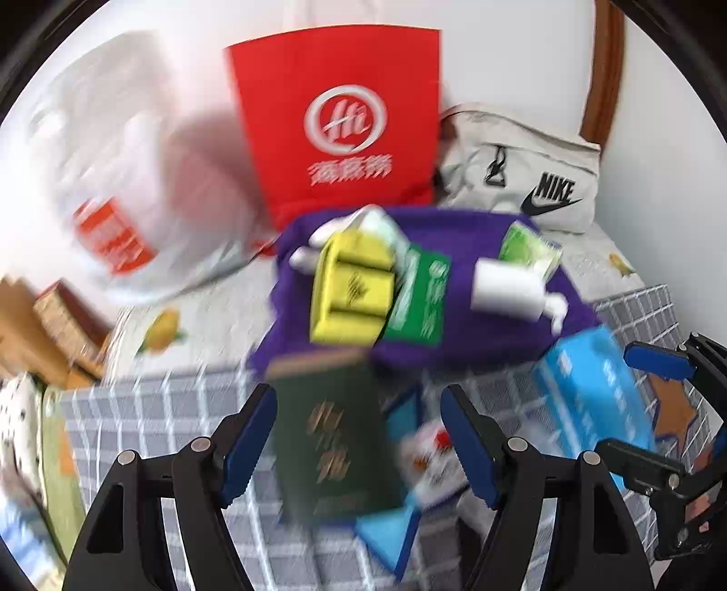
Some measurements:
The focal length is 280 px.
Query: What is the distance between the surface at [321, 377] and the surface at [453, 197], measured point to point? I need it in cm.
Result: distance from the surface at [321, 377] to the surface at [453, 197] is roughly 34.0 cm
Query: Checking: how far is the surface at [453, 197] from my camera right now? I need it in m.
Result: Relative to the camera, the surface at [453, 197] sits at a depth of 0.380 m.
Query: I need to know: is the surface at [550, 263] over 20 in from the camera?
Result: no
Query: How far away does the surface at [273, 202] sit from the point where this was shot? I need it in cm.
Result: From where the picture was taken, the surface at [273, 202] is about 32.9 cm away.
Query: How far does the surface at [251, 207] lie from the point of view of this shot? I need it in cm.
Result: The surface at [251, 207] sits 33.5 cm from the camera.
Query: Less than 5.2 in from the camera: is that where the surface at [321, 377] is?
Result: no
